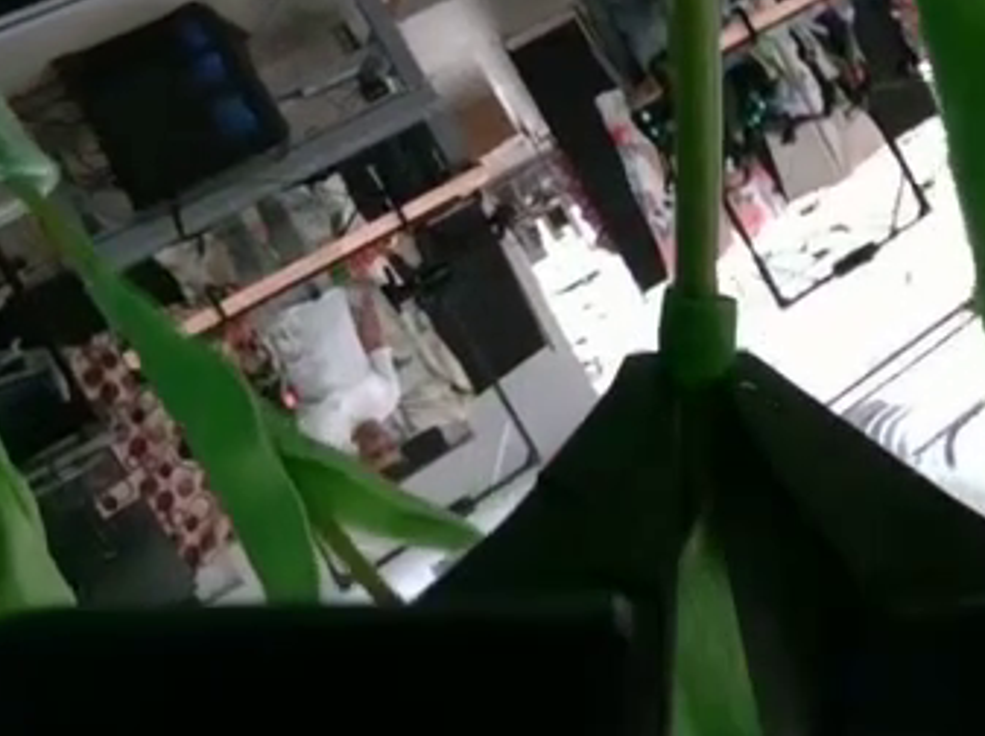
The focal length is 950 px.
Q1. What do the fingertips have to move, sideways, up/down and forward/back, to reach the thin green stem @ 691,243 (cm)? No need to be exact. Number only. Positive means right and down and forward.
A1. 0, -2, 0

